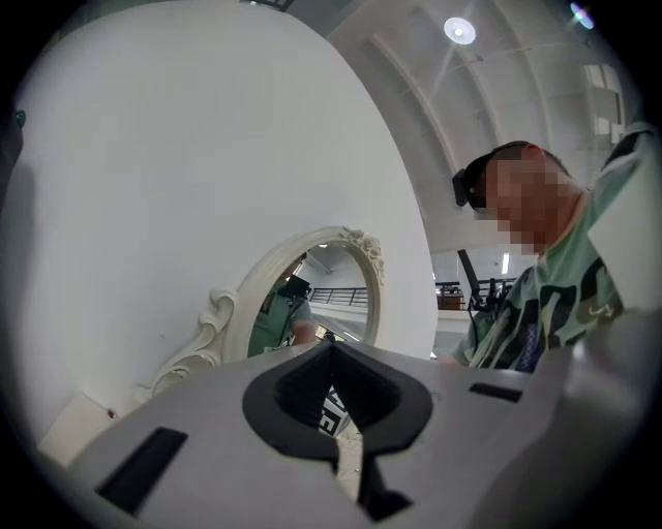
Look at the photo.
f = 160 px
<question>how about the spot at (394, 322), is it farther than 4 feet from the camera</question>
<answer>no</answer>
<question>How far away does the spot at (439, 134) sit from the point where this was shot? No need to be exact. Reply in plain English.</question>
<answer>It's about 10 feet away.</answer>
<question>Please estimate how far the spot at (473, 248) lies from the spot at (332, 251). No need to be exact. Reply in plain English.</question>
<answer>Estimated: 20 feet.</answer>
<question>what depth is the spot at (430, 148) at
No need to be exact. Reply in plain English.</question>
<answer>Depth: 11 feet.</answer>
